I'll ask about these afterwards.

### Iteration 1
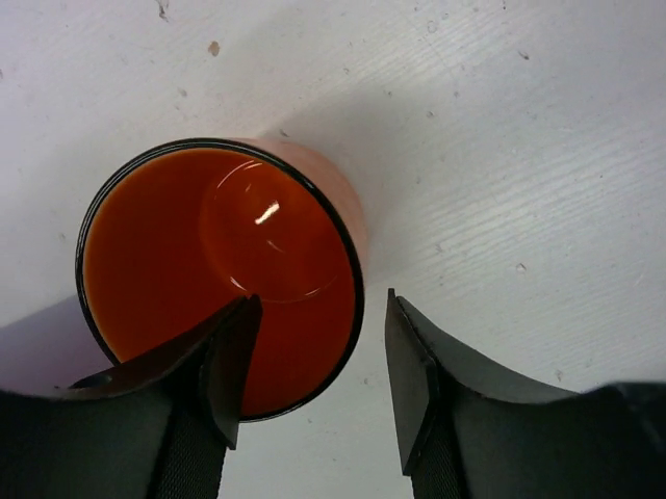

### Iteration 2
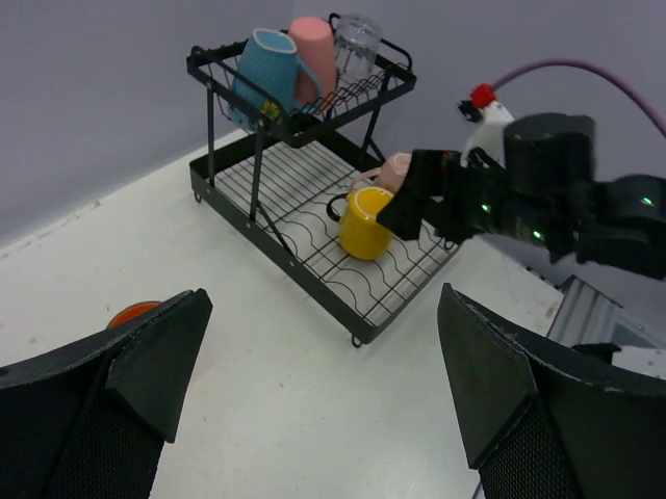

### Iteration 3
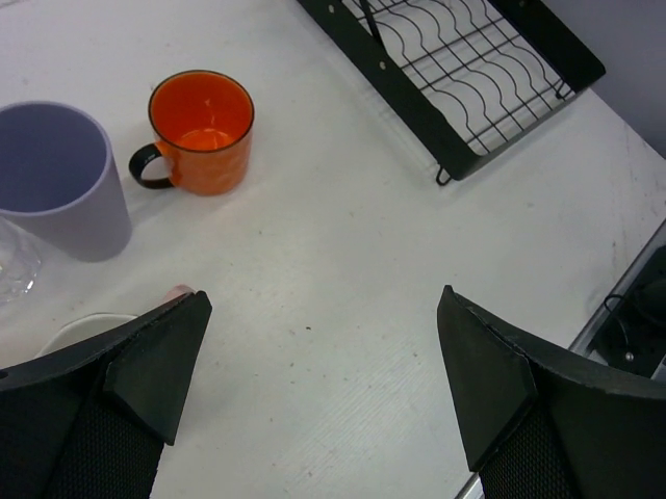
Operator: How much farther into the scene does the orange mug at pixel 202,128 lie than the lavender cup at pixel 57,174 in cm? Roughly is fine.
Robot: 10 cm
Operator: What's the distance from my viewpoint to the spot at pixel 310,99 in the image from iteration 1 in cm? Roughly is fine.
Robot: 18 cm
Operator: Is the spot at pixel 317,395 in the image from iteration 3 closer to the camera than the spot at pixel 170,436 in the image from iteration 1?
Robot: no
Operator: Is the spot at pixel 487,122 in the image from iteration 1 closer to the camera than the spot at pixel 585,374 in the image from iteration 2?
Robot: no
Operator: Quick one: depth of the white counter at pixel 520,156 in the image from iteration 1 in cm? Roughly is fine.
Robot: 18 cm
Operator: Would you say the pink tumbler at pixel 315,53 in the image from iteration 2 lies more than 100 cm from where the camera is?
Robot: no
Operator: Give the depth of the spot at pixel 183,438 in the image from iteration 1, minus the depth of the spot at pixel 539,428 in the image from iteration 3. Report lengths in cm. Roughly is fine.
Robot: 2 cm
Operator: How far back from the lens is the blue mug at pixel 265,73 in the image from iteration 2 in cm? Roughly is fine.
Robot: 46 cm
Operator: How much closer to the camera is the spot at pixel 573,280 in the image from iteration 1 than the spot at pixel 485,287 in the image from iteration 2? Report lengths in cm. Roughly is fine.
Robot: 51 cm
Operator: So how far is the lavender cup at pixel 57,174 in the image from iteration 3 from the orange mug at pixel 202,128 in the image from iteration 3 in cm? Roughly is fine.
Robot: 14 cm
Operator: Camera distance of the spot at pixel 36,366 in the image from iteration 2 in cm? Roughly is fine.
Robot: 8 cm
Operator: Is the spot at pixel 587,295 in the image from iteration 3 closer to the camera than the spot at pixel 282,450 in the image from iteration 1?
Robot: no
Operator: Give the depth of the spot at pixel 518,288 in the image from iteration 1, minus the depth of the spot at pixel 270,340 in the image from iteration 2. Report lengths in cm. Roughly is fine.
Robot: -37 cm
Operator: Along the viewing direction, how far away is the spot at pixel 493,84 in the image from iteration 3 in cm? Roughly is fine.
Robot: 55 cm
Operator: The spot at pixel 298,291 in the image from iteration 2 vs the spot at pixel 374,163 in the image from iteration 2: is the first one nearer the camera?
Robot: yes
